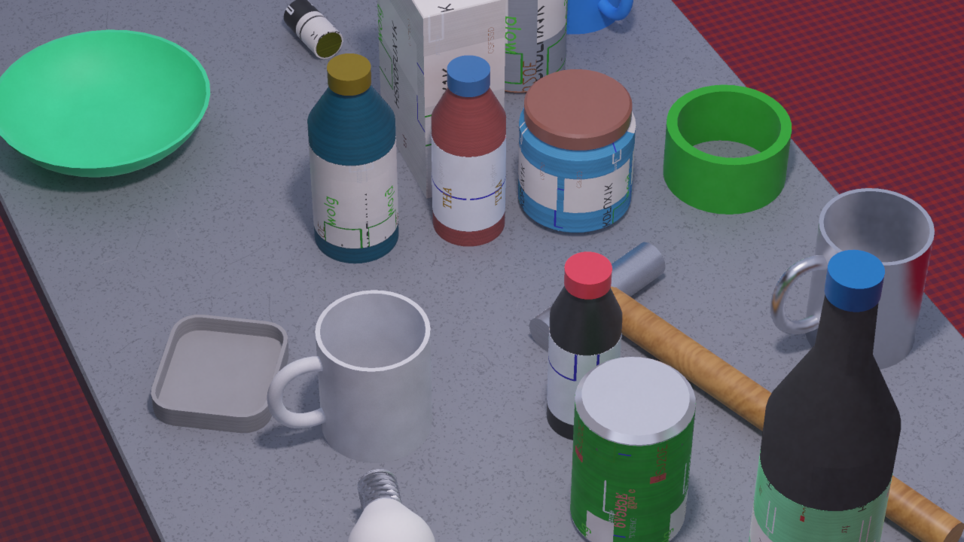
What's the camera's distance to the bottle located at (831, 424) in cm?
The bottle located at (831, 424) sits about 127 cm away.

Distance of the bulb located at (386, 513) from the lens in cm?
Around 143 cm.

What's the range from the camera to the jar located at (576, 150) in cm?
Looks like 164 cm.

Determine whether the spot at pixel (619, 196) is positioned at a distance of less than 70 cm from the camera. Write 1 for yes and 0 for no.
0

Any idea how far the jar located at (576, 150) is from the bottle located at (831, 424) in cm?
roughly 42 cm

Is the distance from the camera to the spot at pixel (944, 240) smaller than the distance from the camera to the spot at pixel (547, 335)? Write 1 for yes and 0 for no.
0

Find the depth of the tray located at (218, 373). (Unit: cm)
Around 158 cm.

